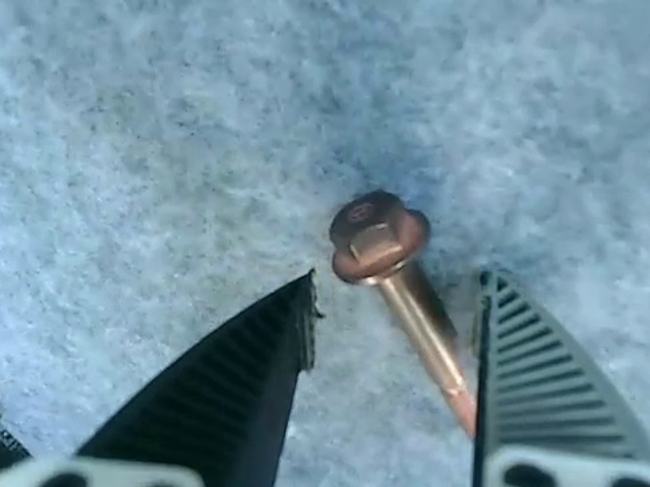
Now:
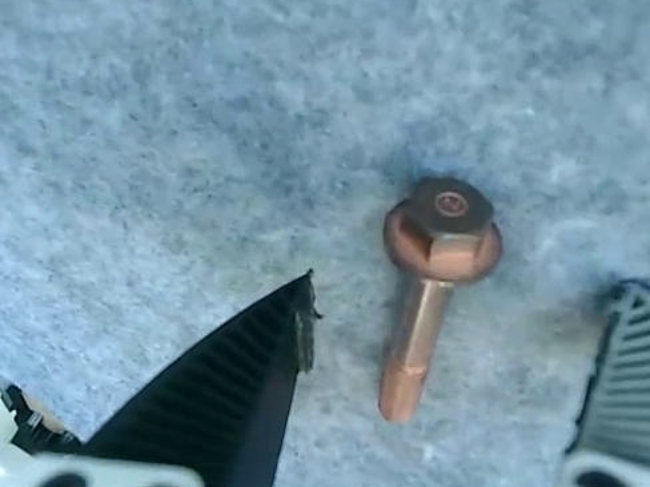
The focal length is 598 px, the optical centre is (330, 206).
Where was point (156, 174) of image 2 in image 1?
[149, 97]
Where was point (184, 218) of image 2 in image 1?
[157, 147]
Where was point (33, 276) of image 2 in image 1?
out of view
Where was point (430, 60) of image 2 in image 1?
[443, 98]
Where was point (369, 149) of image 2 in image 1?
[358, 151]
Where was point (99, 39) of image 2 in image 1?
out of view
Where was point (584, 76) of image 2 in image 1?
[558, 160]
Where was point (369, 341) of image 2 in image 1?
hidden
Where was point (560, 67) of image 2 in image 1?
[543, 145]
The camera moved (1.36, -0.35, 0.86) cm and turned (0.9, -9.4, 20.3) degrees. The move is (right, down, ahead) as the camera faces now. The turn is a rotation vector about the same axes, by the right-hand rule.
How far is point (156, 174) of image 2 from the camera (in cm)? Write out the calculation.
Same point in image 1: (149, 97)
Lens distortion: small
Without the rotation = (149, 97) rotated by (-0.9, 9.4, -20.3) degrees = (227, 160)
Parallax in x = 227 - 156 = 71 px
Pixels from centre = 227 - 330 = -103 px
Depth = (focal length × move right - pixels from centre × move ahead) / parallax = (598 × 1.36 - (-103) × 0.86) / 71 = (813.28 - (-88.58)) / 71 = 901.86 / 71 = 12.7 cm
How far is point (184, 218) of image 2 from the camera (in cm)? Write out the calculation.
Same point in image 1: (157, 147)
Lens distortion: small
Without the rotation = (157, 147) rotated by (-0.9, 9.4, -20.3) degrees = (250, 203)
Parallax in x = 250 - 184 = 66 px
Pixels from centre = 250 - 330 = -80 px
Depth = (focal length × move right - pixels from centre × move ahead) / parallax = (598 × 1.36 - (-80) × 0.86) / 66 = (813.28 - (-68.8)) / 66 = 882.08 / 66 = 13.4 cm
